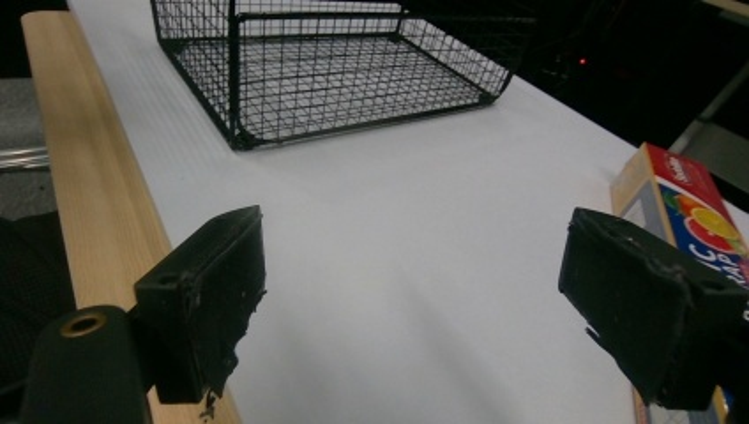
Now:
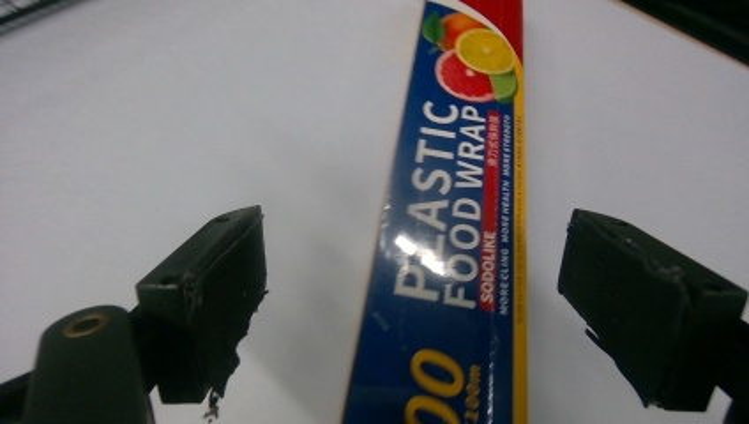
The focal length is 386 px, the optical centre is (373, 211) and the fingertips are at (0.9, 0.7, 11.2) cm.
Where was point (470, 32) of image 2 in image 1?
[698, 209]
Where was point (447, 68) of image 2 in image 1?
[693, 227]
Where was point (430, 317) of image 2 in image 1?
out of view
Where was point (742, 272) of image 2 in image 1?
out of view
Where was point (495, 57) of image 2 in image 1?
[723, 228]
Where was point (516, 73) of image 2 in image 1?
[743, 242]
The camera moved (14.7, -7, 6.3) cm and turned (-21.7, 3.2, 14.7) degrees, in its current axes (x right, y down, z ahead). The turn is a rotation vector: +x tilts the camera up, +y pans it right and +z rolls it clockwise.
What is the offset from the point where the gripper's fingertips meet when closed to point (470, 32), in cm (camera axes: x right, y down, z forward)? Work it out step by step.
Match in image 1: (698, 209)
Lens distortion: small
Corrected for the turn = (698, 209) rotated by (21.7, -3.2, -14.7) degrees = (668, -30)
Parallax in x = 668 - 470 = 198 px
Pixels from centre = 668 - 373 = 295 px
Depth = (focal length * move right - pixels from centre * move ahead) / parallax = (386 * 14.7 - 295 * 6.3) / 198 = (5674.2 - 1858.5) / 198 = 3815.7 / 198 = 19.3 cm
Right of the camera = (x - centre x) * depth / focal length = (470 - 373) * 19.3 / 386 = 4.9 cm
Down from the camera = (y - centre y) * depth / focal length = (32 - 211) * 19.3 / 386 = -9.0 cm
Offset = (right, down, depth) - fingertips = (4.9, -9.0, 19.3) - (0.9, 0.7, 11.2) = (4.0, -9.7, 8.1) cm
Is that point where the fingertips would close? no
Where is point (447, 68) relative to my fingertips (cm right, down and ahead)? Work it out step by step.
Match in image 1: (693, 227)
Lens distortion: small
Corrected for the turn = (693, 227) rotated by (21.7, -3.2, -14.7) degrees = (662, -7)
Parallax in x = 662 - 447 = 215 px
Pixels from centre = 662 - 373 = 289 px
Depth = (focal length * move right - pixels from centre * move ahead) / parallax = (386 * 14.7 - 289 * 6.3) / 215 = (5674.2 - 1820.7) / 215 = 3853.5 / 215 = 17.9 cm
Right of the camera = (x - centre x) * depth / focal length = (447 - 373) * 17.9 / 386 = 3.4 cm
Down from the camera = (y - centre y) * depth / focal length = (68 - 211) * 17.9 / 386 = -6.6 cm
Offset = (right, down, depth) - fingertips = (3.4, -6.6, 17.9) - (0.9, 0.7, 11.2) = (2.5, -7.3, 6.7) cm
Is that point where the fingertips would close? no
